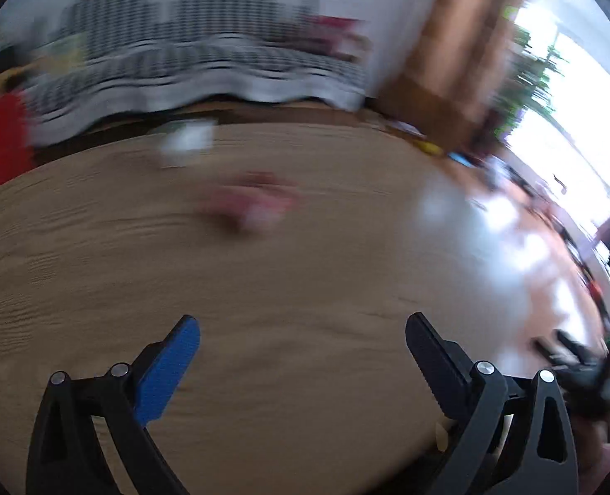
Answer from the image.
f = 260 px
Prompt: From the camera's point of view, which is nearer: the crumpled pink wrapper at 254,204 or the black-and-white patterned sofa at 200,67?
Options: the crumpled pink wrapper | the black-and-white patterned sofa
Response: the crumpled pink wrapper

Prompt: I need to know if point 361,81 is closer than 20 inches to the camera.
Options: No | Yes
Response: No

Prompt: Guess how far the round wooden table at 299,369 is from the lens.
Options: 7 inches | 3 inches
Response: 7 inches

